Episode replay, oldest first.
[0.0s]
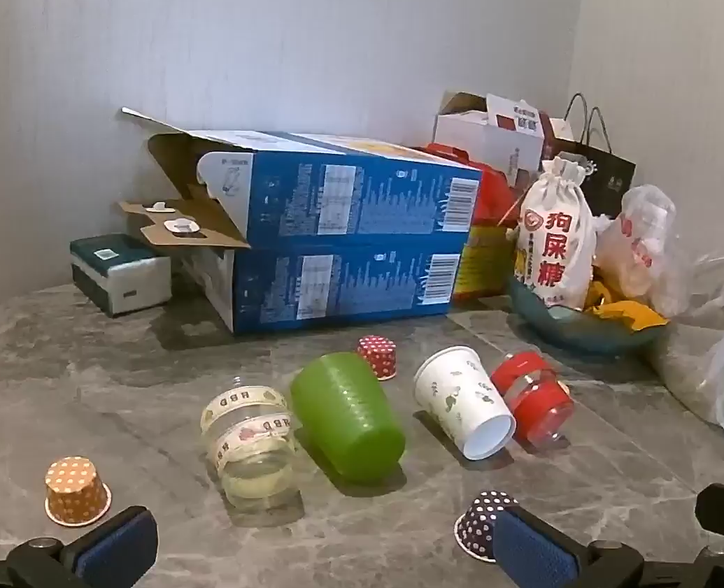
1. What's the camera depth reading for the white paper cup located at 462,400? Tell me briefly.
About 41.3 cm from the camera.
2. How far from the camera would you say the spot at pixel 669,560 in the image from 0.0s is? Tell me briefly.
About 32.6 cm from the camera.
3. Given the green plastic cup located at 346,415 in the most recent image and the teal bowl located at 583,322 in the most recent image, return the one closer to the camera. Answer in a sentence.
The green plastic cup is closer to the camera.
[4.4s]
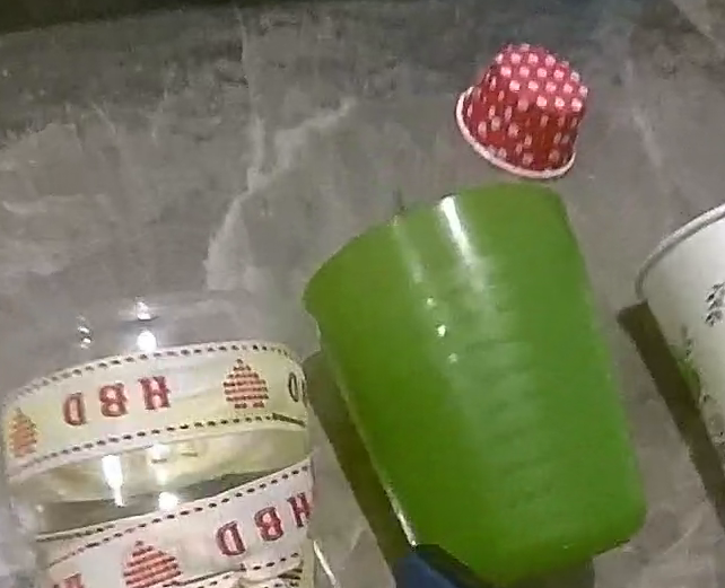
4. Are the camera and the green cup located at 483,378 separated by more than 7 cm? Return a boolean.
True
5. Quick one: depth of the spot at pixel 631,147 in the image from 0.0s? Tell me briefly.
Somewhere near 99.3 cm.
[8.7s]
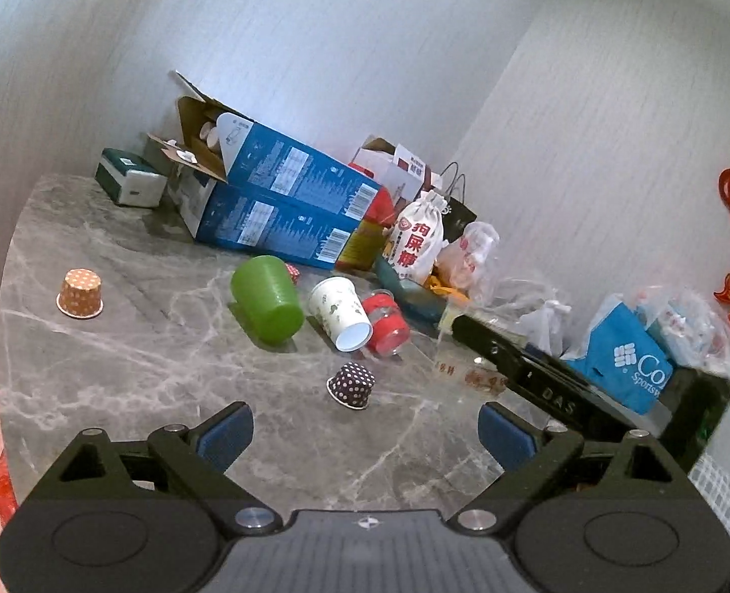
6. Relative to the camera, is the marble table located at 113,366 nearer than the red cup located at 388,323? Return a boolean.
True
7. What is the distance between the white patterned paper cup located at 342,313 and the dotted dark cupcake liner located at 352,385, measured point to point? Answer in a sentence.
It's about 11.6 cm.
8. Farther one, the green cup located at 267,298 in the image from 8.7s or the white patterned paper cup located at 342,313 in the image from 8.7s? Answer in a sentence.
The more distant is the white patterned paper cup.
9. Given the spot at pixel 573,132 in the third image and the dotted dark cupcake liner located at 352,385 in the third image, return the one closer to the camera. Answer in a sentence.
The closer one is the dotted dark cupcake liner located at 352,385 in the third image.
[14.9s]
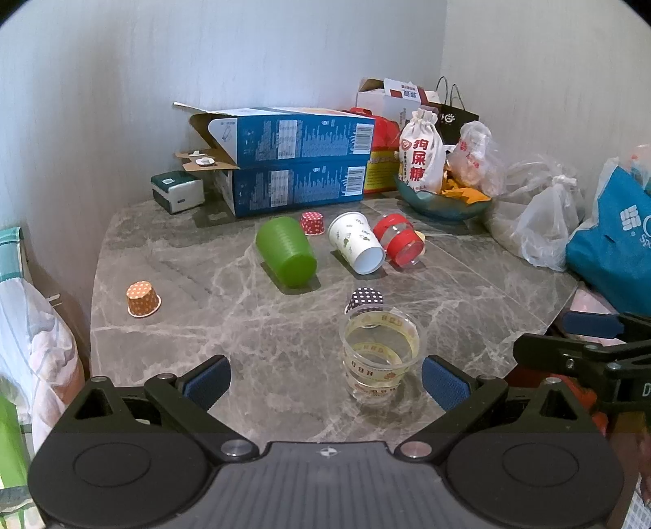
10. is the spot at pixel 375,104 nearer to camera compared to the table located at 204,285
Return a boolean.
False
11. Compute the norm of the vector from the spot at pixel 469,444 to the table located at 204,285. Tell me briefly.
Estimated: 40.3 cm.
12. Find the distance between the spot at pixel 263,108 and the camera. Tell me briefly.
64.6 cm or so.
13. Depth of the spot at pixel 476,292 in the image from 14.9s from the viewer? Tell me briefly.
43.5 cm, roughly.
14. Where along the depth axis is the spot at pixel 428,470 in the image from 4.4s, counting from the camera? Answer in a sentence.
The camera is 18.2 cm from the spot at pixel 428,470 in the image from 4.4s.
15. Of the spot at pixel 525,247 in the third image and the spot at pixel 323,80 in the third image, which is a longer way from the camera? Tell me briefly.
Farther: the spot at pixel 525,247 in the third image
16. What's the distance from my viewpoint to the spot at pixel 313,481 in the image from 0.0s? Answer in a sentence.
The spot at pixel 313,481 in the image from 0.0s sits about 36.7 cm away.
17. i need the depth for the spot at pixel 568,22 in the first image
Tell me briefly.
Depth: 102.1 cm.
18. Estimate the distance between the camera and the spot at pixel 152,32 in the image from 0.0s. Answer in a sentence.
The depth is 60.5 cm.
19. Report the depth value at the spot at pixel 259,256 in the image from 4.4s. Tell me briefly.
About 25.4 cm.
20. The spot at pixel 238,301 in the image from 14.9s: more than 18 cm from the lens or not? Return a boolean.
True
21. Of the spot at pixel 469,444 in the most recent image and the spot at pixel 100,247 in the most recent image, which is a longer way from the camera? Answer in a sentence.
The spot at pixel 100,247 in the most recent image is more distant.
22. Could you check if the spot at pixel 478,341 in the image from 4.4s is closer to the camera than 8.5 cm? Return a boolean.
False
